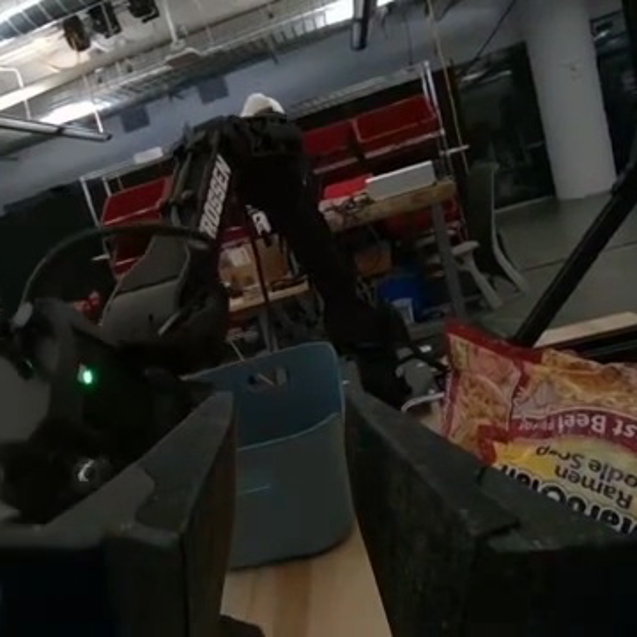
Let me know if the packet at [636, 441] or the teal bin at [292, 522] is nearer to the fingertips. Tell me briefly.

The packet, it's closer.

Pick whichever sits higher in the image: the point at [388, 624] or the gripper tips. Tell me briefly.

In the image, the gripper tips appear higher than the point at [388, 624].

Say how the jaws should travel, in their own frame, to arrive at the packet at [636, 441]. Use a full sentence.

It's 19.5 cm to the right, 10.6 cm down and 16.6 cm forward in the gripper's frame.

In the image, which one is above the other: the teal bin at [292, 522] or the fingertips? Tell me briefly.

In the image, the fingertips are above the teal bin at [292, 522].

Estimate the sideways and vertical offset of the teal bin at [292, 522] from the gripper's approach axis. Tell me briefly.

It's 2.6 cm to the right and 26.9 cm down.

